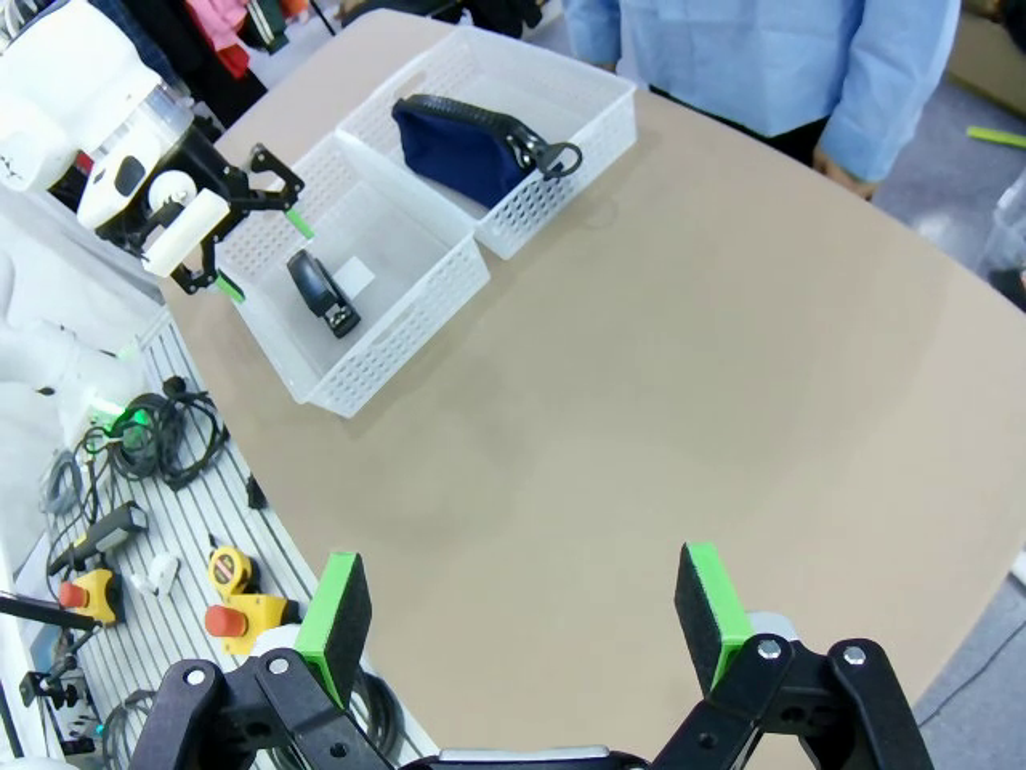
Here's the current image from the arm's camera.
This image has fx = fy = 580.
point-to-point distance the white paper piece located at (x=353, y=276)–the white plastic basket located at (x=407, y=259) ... 0.067 m
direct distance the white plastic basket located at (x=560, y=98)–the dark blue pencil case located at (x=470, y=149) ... 0.140 m
